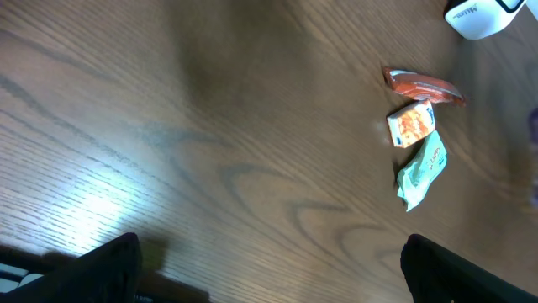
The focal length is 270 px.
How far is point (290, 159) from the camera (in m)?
0.384
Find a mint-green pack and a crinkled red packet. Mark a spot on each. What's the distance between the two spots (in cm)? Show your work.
Mint-green pack: pixel (424, 167), depth ≈ 45.3 cm
Crinkled red packet: pixel (423, 87), depth ≈ 41.7 cm
Offset across the image ≈ 12.7 cm
Depth offset = 45.3 - 41.7 = 3.6 cm
Straight-line distance = √(offset across the image² + depth offset²) = √(12.7² + 3.6²) = 13.2 cm
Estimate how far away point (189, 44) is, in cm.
32.0
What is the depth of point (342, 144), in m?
0.412
